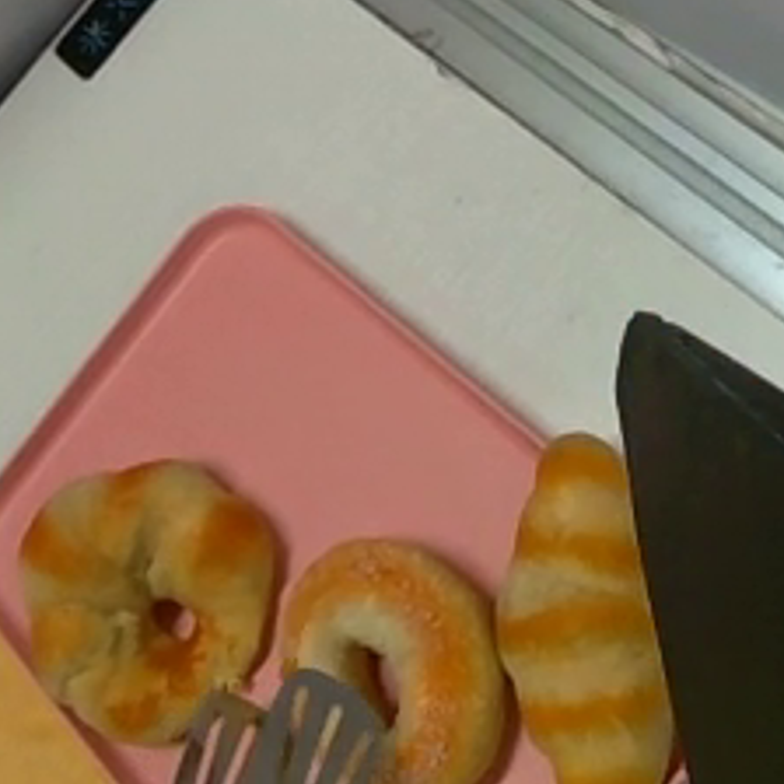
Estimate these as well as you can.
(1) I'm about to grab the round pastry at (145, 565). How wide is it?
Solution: The round pastry at (145, 565) is approximately 10.2 centimetres in width.
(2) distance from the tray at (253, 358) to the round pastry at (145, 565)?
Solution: Measured point to point, the tray at (253, 358) and the round pastry at (145, 565) are 10.1 centimetres apart.
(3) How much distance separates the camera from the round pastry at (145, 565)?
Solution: Looking through the camera, the round pastry at (145, 565) is about 56.0 centimetres away.
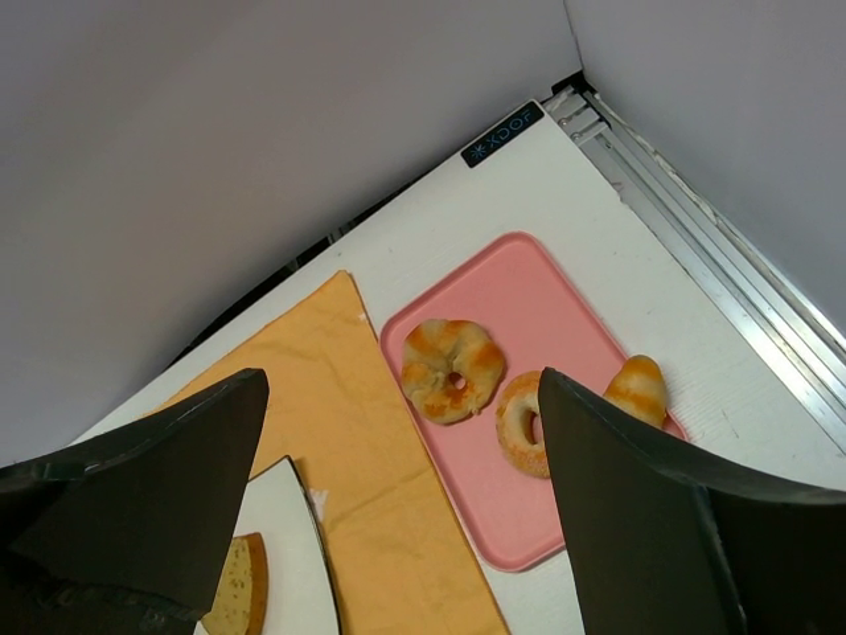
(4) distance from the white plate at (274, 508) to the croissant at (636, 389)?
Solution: Measured point to point, the white plate at (274, 508) and the croissant at (636, 389) are 43.2 centimetres apart.
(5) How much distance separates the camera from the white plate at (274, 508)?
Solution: Looking through the camera, the white plate at (274, 508) is about 61.5 centimetres away.
